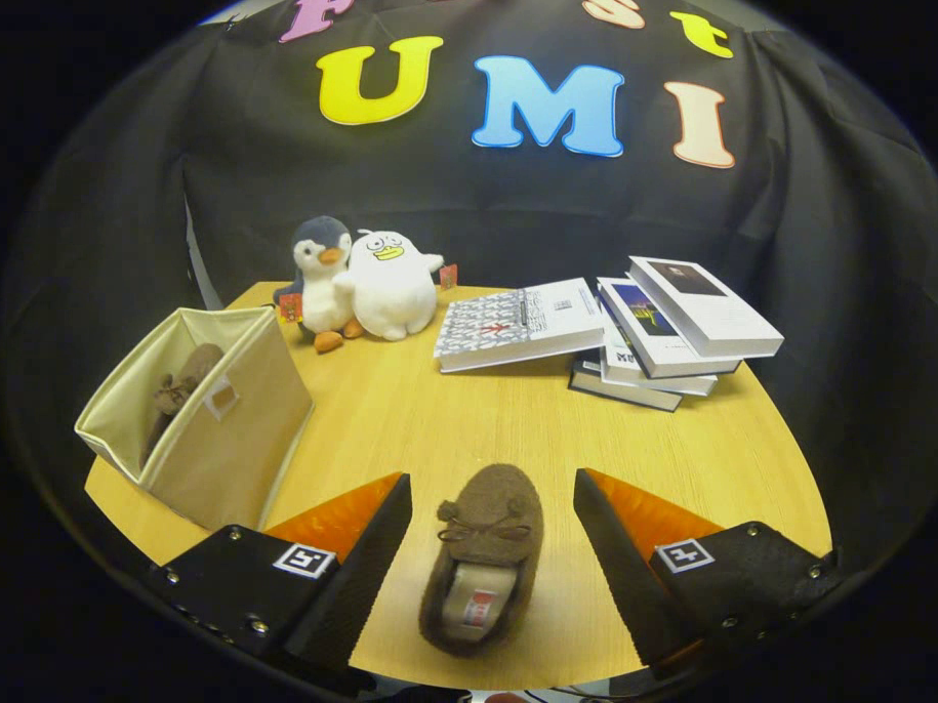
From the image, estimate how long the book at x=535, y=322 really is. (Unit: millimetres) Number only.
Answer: 237
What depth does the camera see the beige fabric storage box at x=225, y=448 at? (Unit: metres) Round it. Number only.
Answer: 0.21
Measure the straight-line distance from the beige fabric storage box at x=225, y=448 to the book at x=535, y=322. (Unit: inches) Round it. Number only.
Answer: 17
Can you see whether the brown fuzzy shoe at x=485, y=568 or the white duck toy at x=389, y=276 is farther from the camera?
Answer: white duck toy
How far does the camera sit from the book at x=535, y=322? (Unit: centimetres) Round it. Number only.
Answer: 46
